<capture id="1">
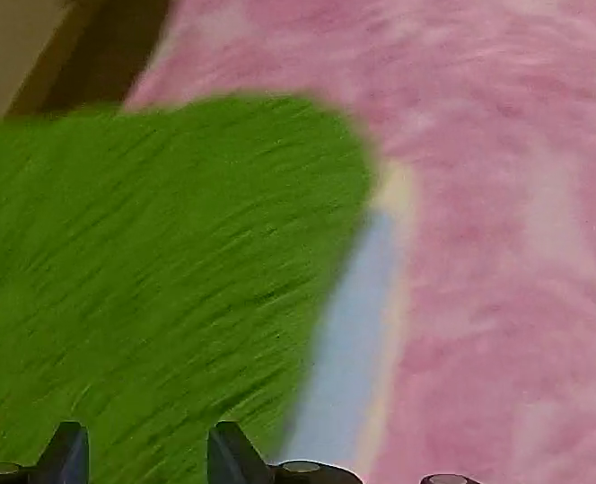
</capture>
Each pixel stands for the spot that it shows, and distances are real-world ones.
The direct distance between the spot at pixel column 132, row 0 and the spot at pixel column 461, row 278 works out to fifty-two inches.
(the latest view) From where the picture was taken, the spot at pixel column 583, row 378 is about eleven inches away.
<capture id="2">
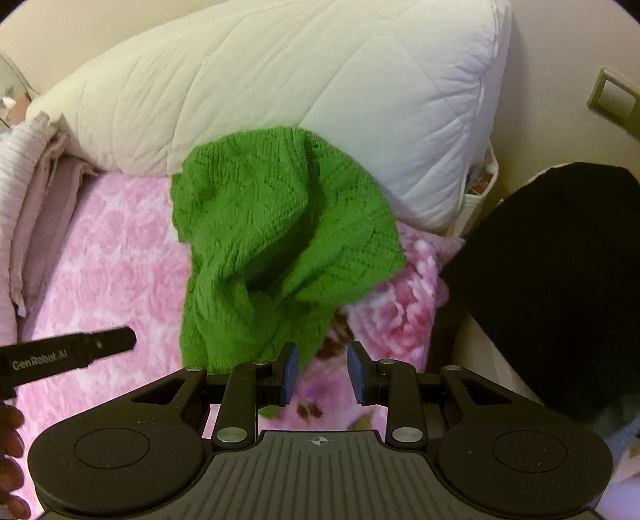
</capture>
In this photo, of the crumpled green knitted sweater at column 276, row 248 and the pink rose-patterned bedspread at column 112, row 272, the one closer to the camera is the crumpled green knitted sweater.
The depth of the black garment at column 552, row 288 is nine inches.
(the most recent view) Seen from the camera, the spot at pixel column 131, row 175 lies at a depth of twenty-three inches.
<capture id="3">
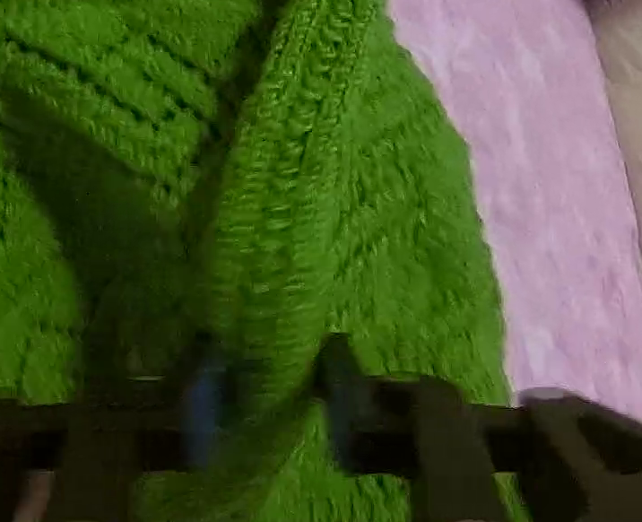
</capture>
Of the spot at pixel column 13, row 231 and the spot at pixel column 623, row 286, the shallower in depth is the spot at pixel column 13, row 231.
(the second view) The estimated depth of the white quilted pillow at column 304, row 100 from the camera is eleven inches.
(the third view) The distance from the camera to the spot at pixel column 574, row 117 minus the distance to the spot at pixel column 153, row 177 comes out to twenty-four inches.
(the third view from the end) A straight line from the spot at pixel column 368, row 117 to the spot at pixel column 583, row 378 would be eight inches long.
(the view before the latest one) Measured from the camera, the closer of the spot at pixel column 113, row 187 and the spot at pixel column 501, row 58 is the spot at pixel column 501, row 58.
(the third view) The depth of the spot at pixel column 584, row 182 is twenty-eight inches.
